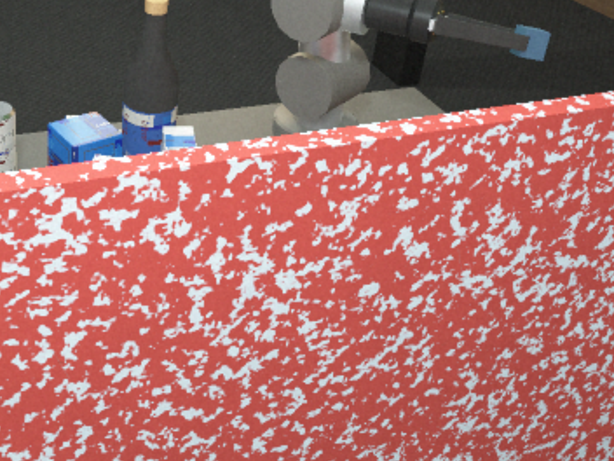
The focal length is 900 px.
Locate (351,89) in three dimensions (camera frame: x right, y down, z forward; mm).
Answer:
(71, -221, 1426)

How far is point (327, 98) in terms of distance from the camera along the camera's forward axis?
1.385m

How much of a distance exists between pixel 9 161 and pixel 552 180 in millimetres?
764

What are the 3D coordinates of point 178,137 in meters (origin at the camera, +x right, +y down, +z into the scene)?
(-0.159, -0.116, 1.120)

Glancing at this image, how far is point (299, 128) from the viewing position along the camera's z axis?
144.9 centimetres

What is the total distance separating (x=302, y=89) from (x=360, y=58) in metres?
0.110

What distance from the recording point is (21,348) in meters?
0.584

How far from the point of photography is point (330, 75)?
1.374 m

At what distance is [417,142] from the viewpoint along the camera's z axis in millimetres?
640

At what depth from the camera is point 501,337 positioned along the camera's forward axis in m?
0.824

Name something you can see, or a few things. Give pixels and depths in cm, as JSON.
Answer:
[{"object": "bottle", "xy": [150, 86], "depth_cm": 116.8}]

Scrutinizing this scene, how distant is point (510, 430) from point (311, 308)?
1.057 feet

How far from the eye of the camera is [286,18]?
1.278m

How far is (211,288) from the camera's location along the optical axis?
0.632m
